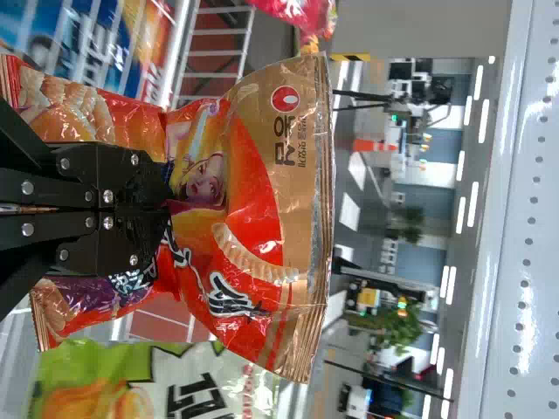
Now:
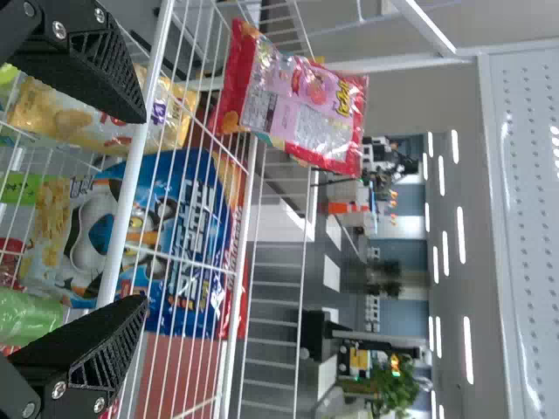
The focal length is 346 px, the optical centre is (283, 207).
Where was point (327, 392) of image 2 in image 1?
[332, 322]
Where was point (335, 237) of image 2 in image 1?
[359, 177]
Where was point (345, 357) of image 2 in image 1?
[354, 294]
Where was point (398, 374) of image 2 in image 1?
[404, 314]
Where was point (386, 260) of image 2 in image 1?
[409, 206]
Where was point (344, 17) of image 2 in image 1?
out of view
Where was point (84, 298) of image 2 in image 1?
out of view
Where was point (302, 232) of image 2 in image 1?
hidden
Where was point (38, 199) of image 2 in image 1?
out of view
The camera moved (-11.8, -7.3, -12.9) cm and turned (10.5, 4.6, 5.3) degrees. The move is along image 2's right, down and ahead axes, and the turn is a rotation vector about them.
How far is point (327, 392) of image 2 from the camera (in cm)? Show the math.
Match in image 1: (332, 322)
Lens distortion: small
Corrected for the turn = (332, 322) rotated by (-10.5, -4.6, -5.3) degrees = (321, 392)
Shift in x = 321 − 327 = -6 px, too small to triangulate
Estimated depth ≈ 605.2 cm
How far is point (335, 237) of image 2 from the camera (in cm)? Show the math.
Match in image 1: (359, 177)
Lens distortion: small
Corrected for the turn = (359, 177) rotated by (-10.5, -4.6, -5.3) degrees = (330, 235)
Shift in x = 330 − 335 = -5 px, too small to triangulate
Estimated depth ≈ 691.6 cm
